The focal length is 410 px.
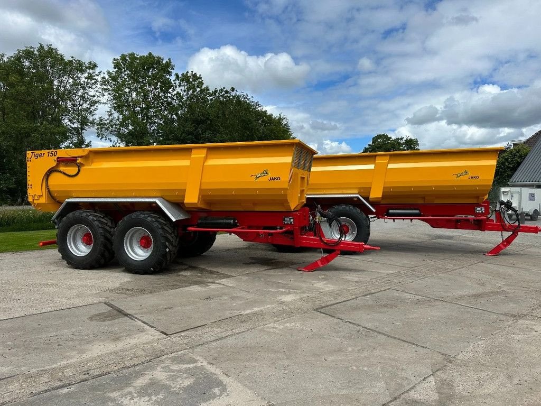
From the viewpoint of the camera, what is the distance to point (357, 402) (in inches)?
116

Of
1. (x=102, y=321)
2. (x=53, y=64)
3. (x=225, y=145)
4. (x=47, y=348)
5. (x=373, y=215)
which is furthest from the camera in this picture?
(x=53, y=64)

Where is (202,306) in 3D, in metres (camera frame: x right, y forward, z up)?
(-0.85, 5.17, -1.31)

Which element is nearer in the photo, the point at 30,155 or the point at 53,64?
the point at 30,155

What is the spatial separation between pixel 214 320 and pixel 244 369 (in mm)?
1292

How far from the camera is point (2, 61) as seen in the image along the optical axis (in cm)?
2977

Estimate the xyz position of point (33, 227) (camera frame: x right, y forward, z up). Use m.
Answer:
(-8.72, 15.12, -0.88)

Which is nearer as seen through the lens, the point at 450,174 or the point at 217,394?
the point at 217,394

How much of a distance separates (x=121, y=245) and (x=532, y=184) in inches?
1110

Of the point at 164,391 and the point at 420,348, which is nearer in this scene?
the point at 164,391

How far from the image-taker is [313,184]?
9914mm

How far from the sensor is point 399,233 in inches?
531

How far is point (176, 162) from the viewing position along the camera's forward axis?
7.08 meters

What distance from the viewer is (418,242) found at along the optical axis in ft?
37.7

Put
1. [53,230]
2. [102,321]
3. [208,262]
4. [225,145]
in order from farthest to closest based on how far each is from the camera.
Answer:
[53,230], [208,262], [225,145], [102,321]

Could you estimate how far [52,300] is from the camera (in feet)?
17.9

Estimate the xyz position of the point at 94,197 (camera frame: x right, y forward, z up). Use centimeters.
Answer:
(-321, 750, 9)

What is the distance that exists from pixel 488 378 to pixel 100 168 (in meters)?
6.62

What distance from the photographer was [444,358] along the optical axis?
3684mm

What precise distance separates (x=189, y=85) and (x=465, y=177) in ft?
88.6

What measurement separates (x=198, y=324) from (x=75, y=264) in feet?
13.4

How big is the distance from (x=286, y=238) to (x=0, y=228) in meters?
12.1

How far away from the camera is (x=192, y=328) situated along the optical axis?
4395 mm
